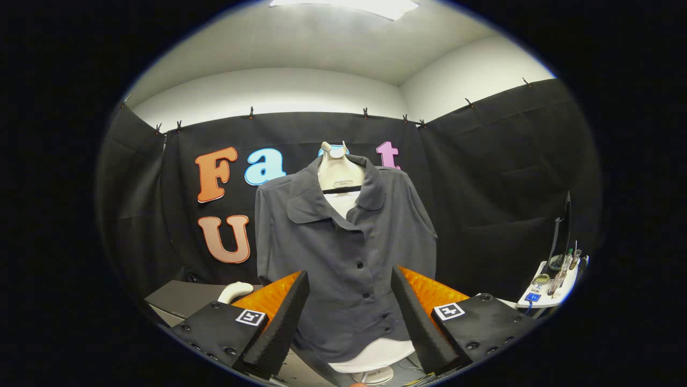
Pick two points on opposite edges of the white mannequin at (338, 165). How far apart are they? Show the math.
Real size ~ 10.2 cm
Edge pixels: (319, 166), (359, 165)
Size in pixels = sqrt((359 - 319)**2 + (166 - 165)**2) = 40 px
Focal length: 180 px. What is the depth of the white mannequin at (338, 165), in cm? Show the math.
Distance = focal length * real size / size in pixels = 180 * 10.2 / 40 = 45.9 cm
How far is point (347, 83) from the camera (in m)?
1.609
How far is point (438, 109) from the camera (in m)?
1.450
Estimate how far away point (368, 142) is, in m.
1.219
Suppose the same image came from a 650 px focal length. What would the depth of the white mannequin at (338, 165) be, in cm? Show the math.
Distance = focal length * real size / size in pixels = 650 * 10.2 / 40 = 165.7 cm
